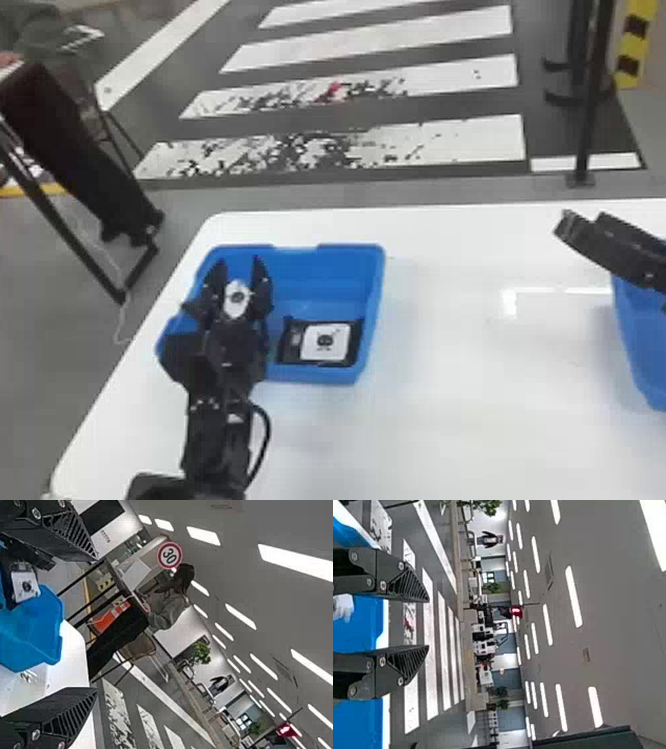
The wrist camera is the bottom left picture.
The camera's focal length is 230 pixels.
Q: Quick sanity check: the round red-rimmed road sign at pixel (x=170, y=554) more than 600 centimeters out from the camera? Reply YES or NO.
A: NO
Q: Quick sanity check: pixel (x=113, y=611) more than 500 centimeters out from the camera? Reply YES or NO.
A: NO
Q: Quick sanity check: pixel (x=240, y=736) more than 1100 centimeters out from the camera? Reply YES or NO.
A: NO
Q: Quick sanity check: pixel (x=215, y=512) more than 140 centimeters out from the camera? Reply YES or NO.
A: YES
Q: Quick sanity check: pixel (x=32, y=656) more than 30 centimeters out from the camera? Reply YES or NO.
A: YES
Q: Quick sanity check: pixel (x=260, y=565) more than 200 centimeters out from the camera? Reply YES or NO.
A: YES
